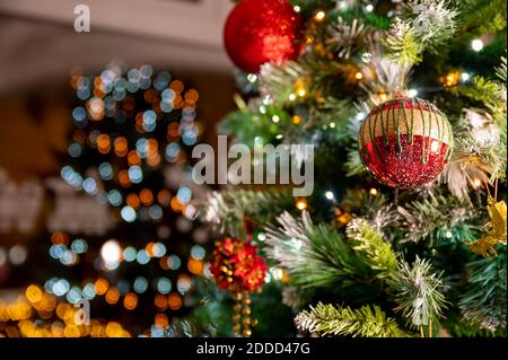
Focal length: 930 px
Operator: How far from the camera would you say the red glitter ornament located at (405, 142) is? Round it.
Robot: 78 centimeters
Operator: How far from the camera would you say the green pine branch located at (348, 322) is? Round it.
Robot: 81 centimeters
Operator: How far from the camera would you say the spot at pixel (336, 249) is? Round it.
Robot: 91 centimeters
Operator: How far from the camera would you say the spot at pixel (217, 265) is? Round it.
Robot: 96 centimeters
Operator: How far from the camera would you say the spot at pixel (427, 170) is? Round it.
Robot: 79 centimeters
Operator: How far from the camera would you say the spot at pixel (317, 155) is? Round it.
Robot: 101 centimeters
